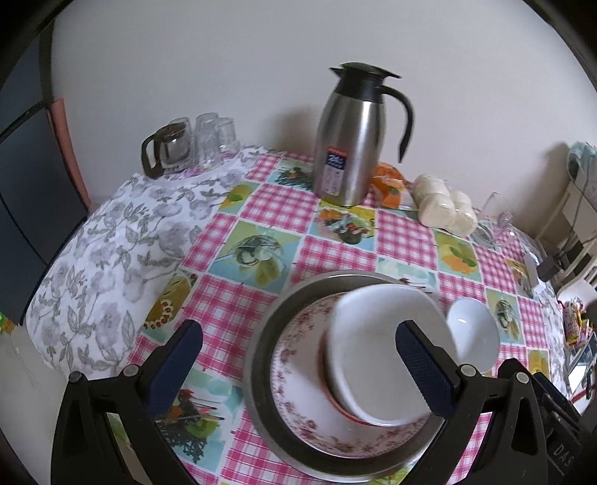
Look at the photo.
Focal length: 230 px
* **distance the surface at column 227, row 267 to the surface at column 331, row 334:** 9 in
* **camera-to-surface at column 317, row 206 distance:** 17 in
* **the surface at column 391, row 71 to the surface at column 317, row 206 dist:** 15 in
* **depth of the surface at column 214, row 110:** 21 in
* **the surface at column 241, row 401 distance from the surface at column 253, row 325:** 4 in
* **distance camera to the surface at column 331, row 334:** 6 in
